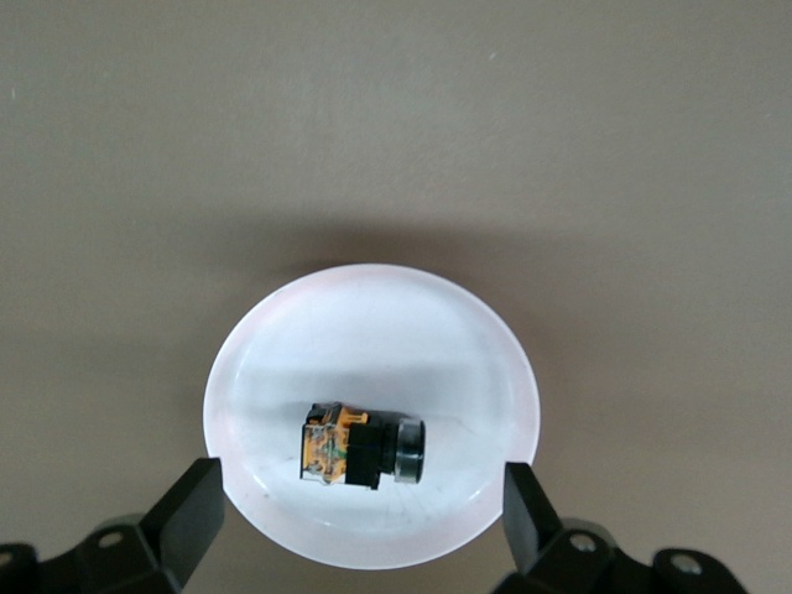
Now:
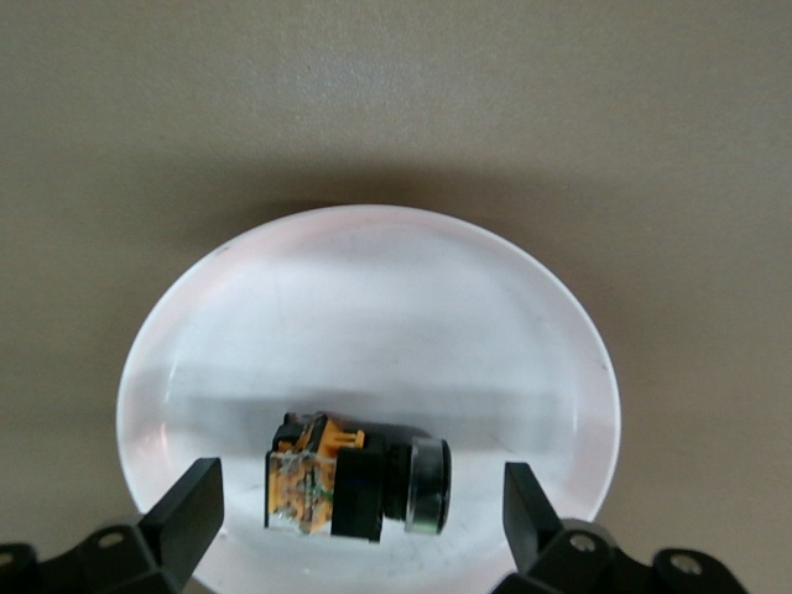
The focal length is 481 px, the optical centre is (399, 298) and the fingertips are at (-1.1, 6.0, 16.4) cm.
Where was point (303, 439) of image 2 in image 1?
[326, 418]
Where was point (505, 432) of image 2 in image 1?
[463, 415]
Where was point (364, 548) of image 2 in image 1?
[367, 493]
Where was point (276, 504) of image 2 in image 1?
[308, 461]
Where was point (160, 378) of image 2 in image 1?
[230, 377]
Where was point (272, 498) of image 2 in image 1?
[306, 456]
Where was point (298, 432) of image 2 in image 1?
[323, 414]
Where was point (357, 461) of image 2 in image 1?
[363, 432]
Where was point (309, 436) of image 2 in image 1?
[330, 416]
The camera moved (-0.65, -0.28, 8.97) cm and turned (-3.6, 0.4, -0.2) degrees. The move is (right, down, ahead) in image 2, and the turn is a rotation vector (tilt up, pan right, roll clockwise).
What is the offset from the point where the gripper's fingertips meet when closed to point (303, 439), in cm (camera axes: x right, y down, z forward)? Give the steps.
Match in image 1: (326, 418)
Lens distortion: small
Corrected for the turn = (326, 418) rotated by (3.6, -0.4, 0.2) degrees = (323, 386)
Disparity in y = 386 − 439 = -53 px
Pixels from centre = 386 − 298 = 88 px
Depth = (focal length × move down − pixels from centre × move ahead) / disparity = (481 × (-0.28) − 88 × 8.97) / (-53) = (-134.68 − 789.36) / (-53) = -924.04 / (-53) = 17.4 cm
Right of the camera = (x − centre x) × depth / focal length = (303 − 399) × 17.4 / 481 = -3.5 cm
Down from the camera = (y − centre y) × depth / focal length = (439 − 298) × 17.4 / 481 = 5.1 cm
From the fingertips = (right, down, depth) − fingertips = (-3.5, 5.1, 17.4) − (-1.1, 6.0, 16.4) = (-2.4, -0.9, 1.0) cm
Between the fingers? maybe
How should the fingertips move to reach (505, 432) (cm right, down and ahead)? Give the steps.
Match in image 1: (463, 415)
Lens distortion: small
Corrected for the turn = (463, 415) rotated by (3.6, -0.4, 0.2) degrees = (458, 384)
Disparity in y = 384 − 432 = -48 px
Pixels from centre = 384 − 298 = 86 px
Depth = (focal length × move down − pixels from centre × move ahead) / disparity = (481 × (-0.28) − 86 × 8.97) / (-48) = (-134.68 − 771.42) / (-48) = -906.1 / (-48) = 18.9 cm
Right of the camera = (x − centre x) × depth / focal length = (505 − 399) × 18.9 / 481 = 4.2 cm
Down from the camera = (y − centre y) × depth / focal length = (432 − 298) × 18.9 / 481 = 5.3 cm
From the fingertips = (right, down, depth) − fingertips = (4.2, 5.3, 18.9) − (-1.1, 6.0, 16.4) = (5.3, -0.7, 2.5) cm
Between the fingers? no
